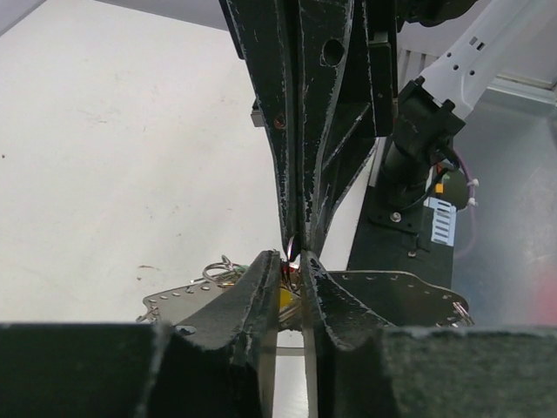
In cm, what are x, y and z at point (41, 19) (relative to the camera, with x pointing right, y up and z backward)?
(-44.1, 35.2, -71.5)

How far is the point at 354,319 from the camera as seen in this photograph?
8.0 centimetres

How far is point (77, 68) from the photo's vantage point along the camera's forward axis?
2.116 ft

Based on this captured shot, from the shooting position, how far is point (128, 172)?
532 millimetres

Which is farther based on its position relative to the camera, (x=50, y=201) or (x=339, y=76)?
(x=50, y=201)

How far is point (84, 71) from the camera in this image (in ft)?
2.107

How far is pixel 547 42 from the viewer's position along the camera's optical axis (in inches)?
23.80

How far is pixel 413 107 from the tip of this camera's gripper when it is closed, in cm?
34.9

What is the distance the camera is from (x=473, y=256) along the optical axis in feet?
1.580

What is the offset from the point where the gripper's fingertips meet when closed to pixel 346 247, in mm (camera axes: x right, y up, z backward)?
(83, -30, -332)

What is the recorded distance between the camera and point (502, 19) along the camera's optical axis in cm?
37.4

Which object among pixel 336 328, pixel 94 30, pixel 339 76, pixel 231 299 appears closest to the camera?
pixel 336 328

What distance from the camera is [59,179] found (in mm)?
522

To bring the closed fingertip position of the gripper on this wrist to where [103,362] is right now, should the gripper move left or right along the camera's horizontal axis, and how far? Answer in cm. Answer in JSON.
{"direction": "left", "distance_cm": 1.9}

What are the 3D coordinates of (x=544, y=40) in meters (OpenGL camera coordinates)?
(0.440, 0.279, -0.603)

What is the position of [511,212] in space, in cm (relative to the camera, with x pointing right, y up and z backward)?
(33.2, -0.4, -52.2)

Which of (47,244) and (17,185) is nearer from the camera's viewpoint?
(47,244)

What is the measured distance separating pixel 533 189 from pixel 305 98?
548 mm

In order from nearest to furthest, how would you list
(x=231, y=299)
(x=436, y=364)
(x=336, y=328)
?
1. (x=436, y=364)
2. (x=336, y=328)
3. (x=231, y=299)

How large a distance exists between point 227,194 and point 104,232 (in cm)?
16.1

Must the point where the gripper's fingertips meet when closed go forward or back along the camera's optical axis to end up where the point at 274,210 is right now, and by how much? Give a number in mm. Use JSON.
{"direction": "forward", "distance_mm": 357}

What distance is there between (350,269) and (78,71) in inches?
21.66

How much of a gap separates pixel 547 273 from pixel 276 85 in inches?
19.57

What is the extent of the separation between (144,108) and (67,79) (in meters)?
0.150

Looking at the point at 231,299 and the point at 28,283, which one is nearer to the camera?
the point at 231,299

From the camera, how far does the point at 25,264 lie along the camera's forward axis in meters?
0.456
